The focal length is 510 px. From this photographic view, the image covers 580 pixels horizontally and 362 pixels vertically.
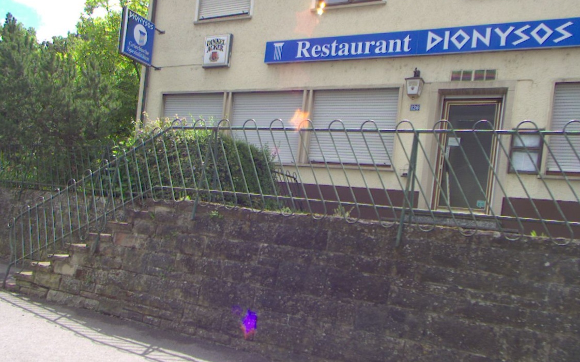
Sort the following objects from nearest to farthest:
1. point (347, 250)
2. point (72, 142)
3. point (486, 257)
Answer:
1. point (486, 257)
2. point (347, 250)
3. point (72, 142)

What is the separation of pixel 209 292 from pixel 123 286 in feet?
4.10

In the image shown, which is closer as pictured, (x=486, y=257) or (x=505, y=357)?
(x=505, y=357)

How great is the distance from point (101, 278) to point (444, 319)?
4.04 metres

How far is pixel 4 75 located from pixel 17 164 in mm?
1634

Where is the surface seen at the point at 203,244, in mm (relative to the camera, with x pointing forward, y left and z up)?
(5629, 976, -683)

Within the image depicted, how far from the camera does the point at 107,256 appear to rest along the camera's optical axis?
20.4 feet

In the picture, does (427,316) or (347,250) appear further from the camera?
(347,250)

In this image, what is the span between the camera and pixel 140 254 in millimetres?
5979

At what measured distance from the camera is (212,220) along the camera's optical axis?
5.70 m

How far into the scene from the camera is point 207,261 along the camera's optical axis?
5.60 metres

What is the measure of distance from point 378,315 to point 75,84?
7.29 metres

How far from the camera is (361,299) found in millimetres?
4744

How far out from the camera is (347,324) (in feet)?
15.5

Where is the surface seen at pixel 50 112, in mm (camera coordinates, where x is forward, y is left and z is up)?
(8822, 4207, 1145)

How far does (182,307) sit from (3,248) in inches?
220

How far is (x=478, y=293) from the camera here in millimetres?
4387

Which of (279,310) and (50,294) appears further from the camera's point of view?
(50,294)

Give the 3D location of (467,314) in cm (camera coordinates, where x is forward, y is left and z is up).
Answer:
(434, -149, -109)

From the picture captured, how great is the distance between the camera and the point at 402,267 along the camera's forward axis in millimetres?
4661

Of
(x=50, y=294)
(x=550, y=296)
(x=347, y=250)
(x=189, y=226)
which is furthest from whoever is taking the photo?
(x=50, y=294)

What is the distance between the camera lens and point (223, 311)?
210 inches

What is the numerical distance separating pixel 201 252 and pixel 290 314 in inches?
51.0
